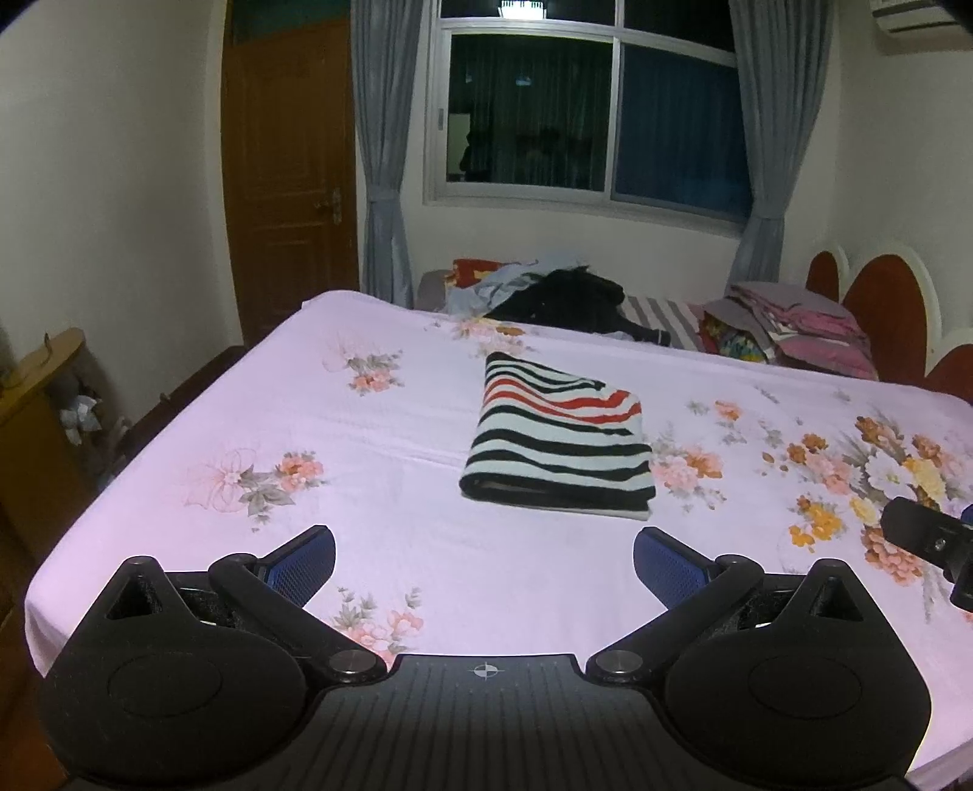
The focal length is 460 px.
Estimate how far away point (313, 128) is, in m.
1.782
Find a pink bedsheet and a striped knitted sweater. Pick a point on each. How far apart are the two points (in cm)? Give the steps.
Pink bedsheet: pixel (346, 424), depth ≈ 60.3 cm
Striped knitted sweater: pixel (559, 440), depth ≈ 56.6 cm
Gap across the image ≈ 28.4 cm
Depth gap = 60.3 - 56.6 = 3.7 cm
Distance = √(gap across the image² + depth gap²) = √(28.4² + 3.7²) = 28.6 cm
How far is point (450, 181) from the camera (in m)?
2.003
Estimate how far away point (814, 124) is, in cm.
145.3
